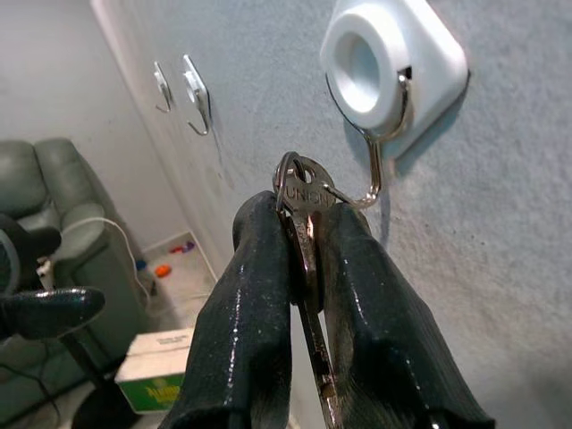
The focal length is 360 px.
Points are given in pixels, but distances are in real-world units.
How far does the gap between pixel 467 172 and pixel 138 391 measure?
1.183 m

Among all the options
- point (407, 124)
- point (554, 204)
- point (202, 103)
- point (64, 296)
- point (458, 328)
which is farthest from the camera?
point (202, 103)

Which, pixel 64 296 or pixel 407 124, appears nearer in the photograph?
pixel 407 124

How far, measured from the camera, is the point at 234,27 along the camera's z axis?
0.617 feet

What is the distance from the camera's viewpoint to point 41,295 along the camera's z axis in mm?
204

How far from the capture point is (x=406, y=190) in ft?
0.380

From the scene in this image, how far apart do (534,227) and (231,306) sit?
7.0 centimetres

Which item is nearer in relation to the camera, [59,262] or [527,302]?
[527,302]

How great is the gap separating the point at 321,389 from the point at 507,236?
0.058m

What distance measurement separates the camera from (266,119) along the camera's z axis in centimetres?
20.3

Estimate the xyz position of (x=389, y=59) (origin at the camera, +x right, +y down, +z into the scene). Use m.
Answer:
(0.025, -0.036, 0.086)

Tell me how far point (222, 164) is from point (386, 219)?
264 mm

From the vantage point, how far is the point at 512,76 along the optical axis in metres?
0.071

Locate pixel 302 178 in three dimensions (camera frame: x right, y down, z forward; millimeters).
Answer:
(6, -10, 114)

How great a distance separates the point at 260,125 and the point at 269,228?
14.8 cm

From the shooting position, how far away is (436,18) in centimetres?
8.0

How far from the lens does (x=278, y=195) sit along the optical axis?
9.8 centimetres

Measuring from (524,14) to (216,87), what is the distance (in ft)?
0.768

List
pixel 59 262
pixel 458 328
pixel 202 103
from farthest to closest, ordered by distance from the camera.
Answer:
pixel 59 262 → pixel 202 103 → pixel 458 328

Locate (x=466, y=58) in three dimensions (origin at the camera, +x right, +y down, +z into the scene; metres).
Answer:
(0.040, -0.034, 0.079)

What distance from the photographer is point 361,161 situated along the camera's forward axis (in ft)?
0.431

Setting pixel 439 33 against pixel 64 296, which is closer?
pixel 439 33

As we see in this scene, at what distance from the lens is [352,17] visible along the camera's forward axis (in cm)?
9.2
